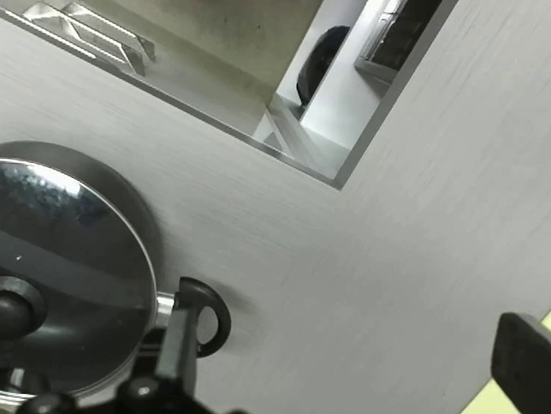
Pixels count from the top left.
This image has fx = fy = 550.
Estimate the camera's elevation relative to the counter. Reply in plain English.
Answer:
It's 538mm up.
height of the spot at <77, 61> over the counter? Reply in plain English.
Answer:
It's 0mm up.
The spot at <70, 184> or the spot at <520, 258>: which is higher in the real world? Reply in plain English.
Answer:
It's the spot at <70, 184>.
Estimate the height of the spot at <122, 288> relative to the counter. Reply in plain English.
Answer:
Its height is 103mm.
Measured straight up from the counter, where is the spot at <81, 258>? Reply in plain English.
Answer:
Its height is 107mm.
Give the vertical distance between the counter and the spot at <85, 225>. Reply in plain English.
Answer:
Its height is 107mm.
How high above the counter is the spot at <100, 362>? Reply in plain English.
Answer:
It's 97mm up.
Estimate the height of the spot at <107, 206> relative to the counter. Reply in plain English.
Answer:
Its height is 106mm.
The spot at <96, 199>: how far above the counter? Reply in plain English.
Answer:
It's 107mm up.
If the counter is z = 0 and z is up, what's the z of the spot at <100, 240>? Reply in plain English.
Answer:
Its height is 105mm.
